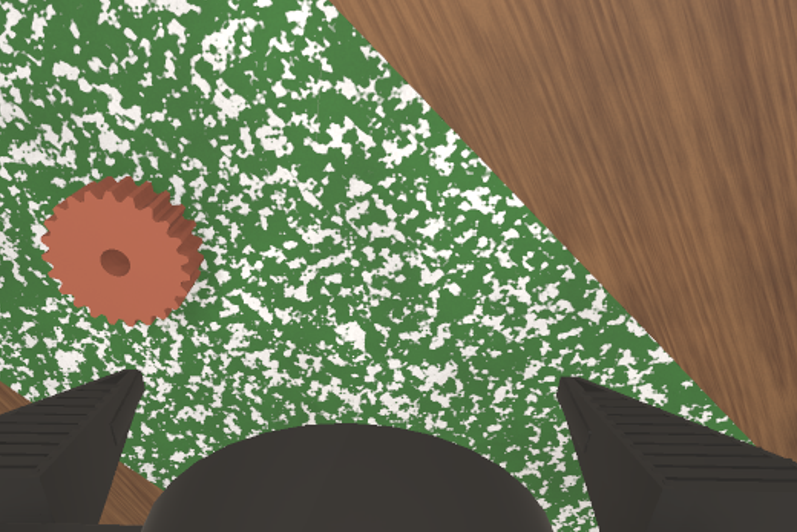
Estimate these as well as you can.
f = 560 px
<question>Measure how far the point at column 141, row 511 sits above or below the gripper's centerline in the wrist view. [m] No need to be exact. Digits only. Use signs: + is down.</question>
<answer>+0.15</answer>
<question>up or down in the cam view to aim at the gear</question>
<answer>up</answer>
<question>Compute the x-y correction (end-effector frame, no approach) needed to point the gripper at the point at column 692, row 105. [m] No need to be exact. Digits only. Count left and down as positive.</question>
<answer>(-0.11, -0.06)</answer>
<question>Which side of the fingers is the gear on, and how far over? [m] No need to be exact. Digits only. Use signs: + is left.</question>
<answer>+0.08</answer>
<question>Which direction, left or right, aligns the end effector with the point at column 141, row 511?</question>
<answer>left</answer>
